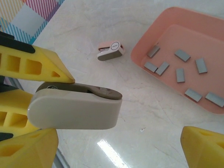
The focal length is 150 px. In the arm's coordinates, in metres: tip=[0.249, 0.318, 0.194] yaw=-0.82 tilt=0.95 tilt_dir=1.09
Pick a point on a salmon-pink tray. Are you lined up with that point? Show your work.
Salmon-pink tray: at (220, 31)
Going straight down, the gripper lands at: (163, 139)
Gap right in the image ~ 0.118 m
Gap up in the image ~ 0.161 m
Image right, in the arm's axes = (cos(yaw), sin(yaw)) = (cos(-0.82), sin(-0.82)) = (0.682, -0.731)
Image up, in the arm's axes = (-sin(yaw), cos(yaw)) = (0.731, 0.682)
Move = gap right * image right + gap up * image up = 0.118 * (0.682, -0.731) + 0.161 * (0.731, 0.682) = (0.198, 0.024) m
New position = tip + move = (0.249, 0.318) + (0.198, 0.024) = (0.447, 0.342) m
Distance to move = sqrt(0.198**2 + 0.024**2) = 0.199 m
Lined up (within 0.02 m)? 0.199 >= 0.02, so no
